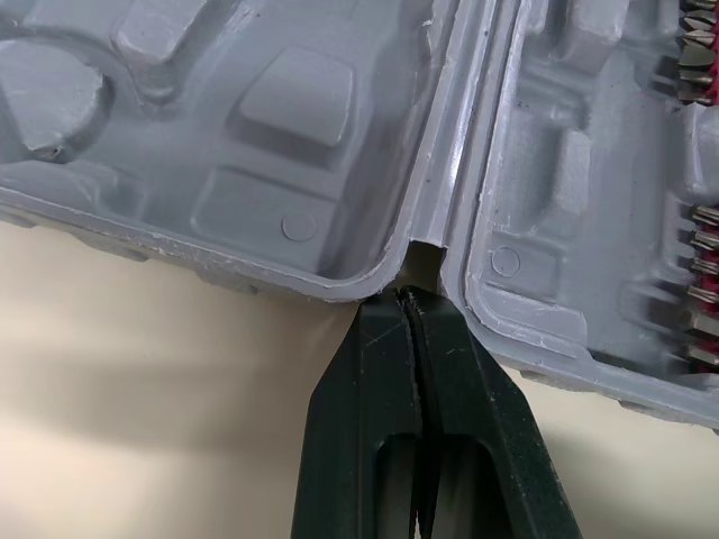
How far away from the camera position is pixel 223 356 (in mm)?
95

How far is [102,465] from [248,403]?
30 millimetres

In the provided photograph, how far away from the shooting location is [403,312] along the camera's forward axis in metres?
0.080

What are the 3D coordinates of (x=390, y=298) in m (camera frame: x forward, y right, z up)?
(0.084, 0.006, -0.006)

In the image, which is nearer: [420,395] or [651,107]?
[420,395]

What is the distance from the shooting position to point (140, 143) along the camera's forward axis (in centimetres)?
10.3

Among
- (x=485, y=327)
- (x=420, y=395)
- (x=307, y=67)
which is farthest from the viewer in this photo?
(x=307, y=67)

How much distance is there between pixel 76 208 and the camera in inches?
3.33

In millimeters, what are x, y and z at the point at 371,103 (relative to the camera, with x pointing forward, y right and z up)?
(114, 3, 42)

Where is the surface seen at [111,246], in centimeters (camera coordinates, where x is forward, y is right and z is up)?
(9.1, -5.1, 0.4)

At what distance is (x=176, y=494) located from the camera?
88 millimetres

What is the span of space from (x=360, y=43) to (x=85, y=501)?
12.3 centimetres

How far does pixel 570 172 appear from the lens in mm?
113

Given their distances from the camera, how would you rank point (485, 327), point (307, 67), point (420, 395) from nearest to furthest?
point (420, 395) → point (485, 327) → point (307, 67)

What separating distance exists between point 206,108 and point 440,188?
61 millimetres

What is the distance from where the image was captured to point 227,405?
0.307 feet

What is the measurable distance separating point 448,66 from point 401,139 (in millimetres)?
20

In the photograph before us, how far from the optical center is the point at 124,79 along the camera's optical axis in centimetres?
10.5

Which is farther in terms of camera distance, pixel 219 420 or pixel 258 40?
pixel 258 40

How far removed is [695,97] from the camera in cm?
13.1

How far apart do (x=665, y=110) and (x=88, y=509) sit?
0.179 metres

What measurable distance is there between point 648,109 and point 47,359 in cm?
17.0

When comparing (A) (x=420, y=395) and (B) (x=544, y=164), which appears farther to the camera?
(B) (x=544, y=164)
